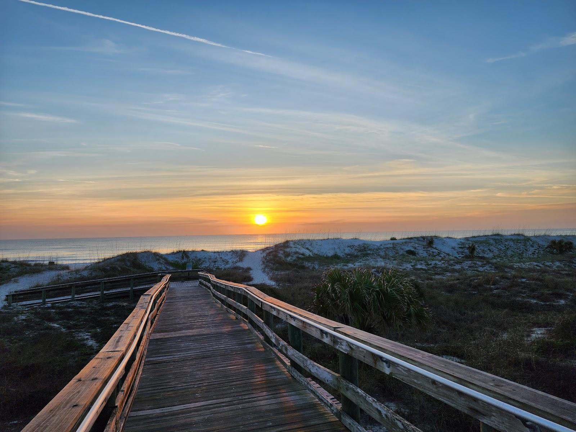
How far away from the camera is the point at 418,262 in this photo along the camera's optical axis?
30031 mm

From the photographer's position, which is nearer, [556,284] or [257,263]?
[556,284]

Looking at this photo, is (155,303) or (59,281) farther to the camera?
(59,281)

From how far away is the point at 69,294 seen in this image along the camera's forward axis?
68.5 ft

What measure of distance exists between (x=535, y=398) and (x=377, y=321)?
865 cm

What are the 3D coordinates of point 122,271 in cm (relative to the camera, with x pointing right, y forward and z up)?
(-1200, 2758, -407)

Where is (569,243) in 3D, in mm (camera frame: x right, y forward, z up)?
(29788, 40156, -2878)

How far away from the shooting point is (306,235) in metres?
49.7

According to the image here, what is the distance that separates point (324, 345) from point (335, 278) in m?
1.84

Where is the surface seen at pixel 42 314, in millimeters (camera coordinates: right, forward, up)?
(-9976, 15398, -3998)

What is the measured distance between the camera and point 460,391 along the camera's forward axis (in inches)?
80.2

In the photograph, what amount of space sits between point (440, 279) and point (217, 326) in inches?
622

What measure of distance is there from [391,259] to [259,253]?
1324cm

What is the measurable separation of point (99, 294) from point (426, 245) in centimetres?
3322

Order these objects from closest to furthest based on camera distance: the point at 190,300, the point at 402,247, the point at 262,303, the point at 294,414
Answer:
1. the point at 294,414
2. the point at 262,303
3. the point at 190,300
4. the point at 402,247

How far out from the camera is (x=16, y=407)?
739 cm

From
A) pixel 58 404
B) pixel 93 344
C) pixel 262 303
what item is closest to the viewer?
pixel 58 404

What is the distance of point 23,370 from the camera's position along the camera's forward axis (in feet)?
30.0

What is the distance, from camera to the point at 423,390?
2354mm

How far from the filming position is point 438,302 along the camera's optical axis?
49.3 ft

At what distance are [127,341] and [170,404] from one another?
93 centimetres

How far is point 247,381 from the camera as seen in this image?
16.5 feet

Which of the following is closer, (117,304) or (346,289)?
(346,289)
